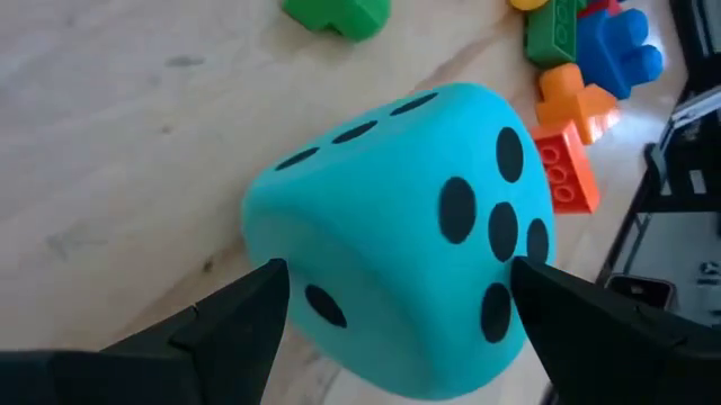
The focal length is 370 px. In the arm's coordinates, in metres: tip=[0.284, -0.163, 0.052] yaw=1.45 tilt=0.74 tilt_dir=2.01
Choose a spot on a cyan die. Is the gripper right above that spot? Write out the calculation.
Cyan die: pixel (394, 237)
Where the gripper would land: (397, 269)
Error right in the image ≈ -0.019 m
Error up in the image ≈ 0.012 m
Image right, in the arm's axes = (cos(yaw), sin(yaw)) = (cos(1.45), sin(1.45)) = (0.121, 0.993)
Image up, in the arm's axes = (-sin(yaw), cos(yaw)) = (-0.993, 0.121)
Move = error right × image right + error up × image up = -0.019 × (0.121, 0.993) + 0.012 × (-0.993, 0.121) = (-0.014, -0.017) m
New position = tip + move = (0.284, -0.163) + (-0.014, -0.017) = (0.270, -0.180) m
Length of the move = √((-0.014)² + (-0.017)²) = 0.022 m
Lined up (within 0.02 m)? 0.022 ≥ 0.02, so no
